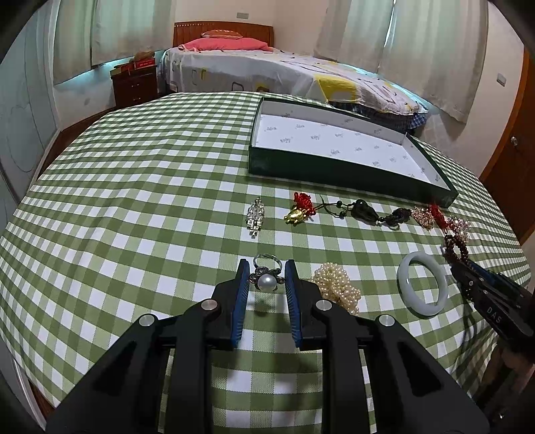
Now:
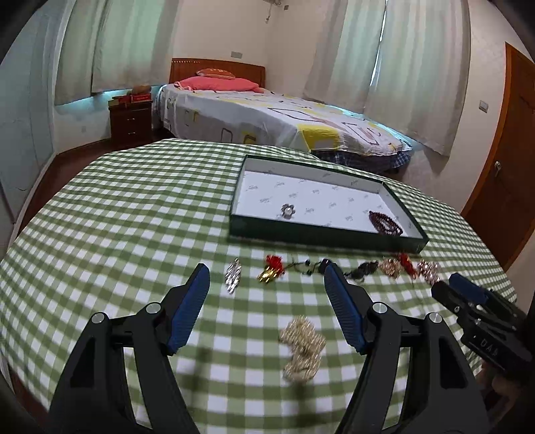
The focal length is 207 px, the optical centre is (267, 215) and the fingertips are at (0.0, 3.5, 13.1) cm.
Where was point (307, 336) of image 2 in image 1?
[339, 286]
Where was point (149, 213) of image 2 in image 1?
[156, 157]
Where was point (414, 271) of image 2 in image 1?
[445, 224]
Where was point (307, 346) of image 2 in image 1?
[341, 297]
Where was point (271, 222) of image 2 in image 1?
[298, 156]
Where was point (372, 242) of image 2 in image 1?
[404, 188]
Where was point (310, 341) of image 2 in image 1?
[343, 292]
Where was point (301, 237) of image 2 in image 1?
[329, 178]
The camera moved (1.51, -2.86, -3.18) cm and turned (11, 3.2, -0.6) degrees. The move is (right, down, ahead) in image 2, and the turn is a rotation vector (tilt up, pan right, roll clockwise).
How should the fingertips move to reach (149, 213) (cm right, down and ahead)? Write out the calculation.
In image 1: (156, 157)
Lens distortion: too large to triangulate
Depth ~ 26.7 cm
Right of the camera ~ -17.4 cm
Down from the camera ~ -0.3 cm
From the fingertips = (right, down, depth) - fingertips = (-17.4, -0.3, 26.7) - (0.0, 3.5, 13.1) = (-17.4, -3.8, 13.6) cm
Is that point where the fingertips would close? no
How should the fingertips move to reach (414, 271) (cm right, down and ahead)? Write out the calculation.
In image 1: (445, 224)
Lens distortion: too large to triangulate
Depth ~ 24.6 cm
Right of the camera ~ 22.1 cm
Down from the camera ~ 8.4 cm
From the fingertips = (right, down, depth) - fingertips = (22.1, 8.4, 24.6) - (0.0, 3.5, 13.1) = (22.1, 4.9, 11.5) cm
Is that point where the fingertips would close? no
